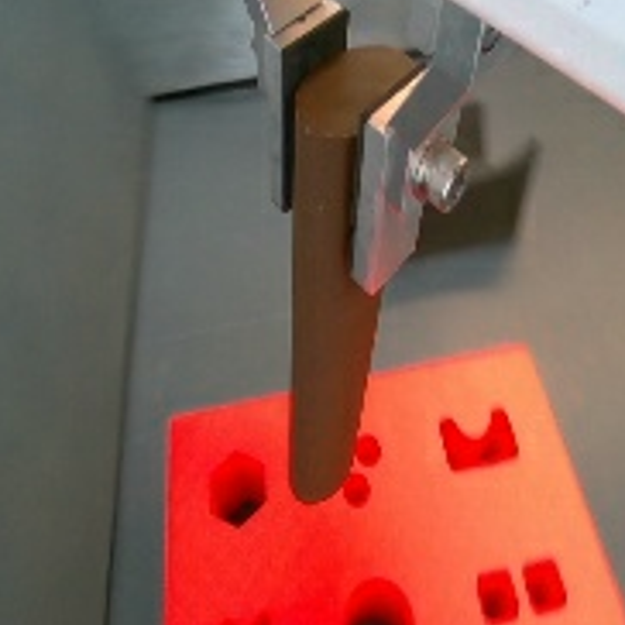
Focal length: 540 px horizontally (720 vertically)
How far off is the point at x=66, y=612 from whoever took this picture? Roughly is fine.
Approx. 302mm
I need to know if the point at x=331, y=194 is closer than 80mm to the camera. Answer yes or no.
No
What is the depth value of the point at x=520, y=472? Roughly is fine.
Approx. 303mm
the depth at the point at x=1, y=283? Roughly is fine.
Approx. 355mm
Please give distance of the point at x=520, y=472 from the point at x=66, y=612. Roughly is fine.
Approx. 265mm
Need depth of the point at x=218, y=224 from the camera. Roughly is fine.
Approx. 489mm
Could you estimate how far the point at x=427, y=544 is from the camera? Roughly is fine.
Approx. 285mm
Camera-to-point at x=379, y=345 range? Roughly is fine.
Approx. 413mm
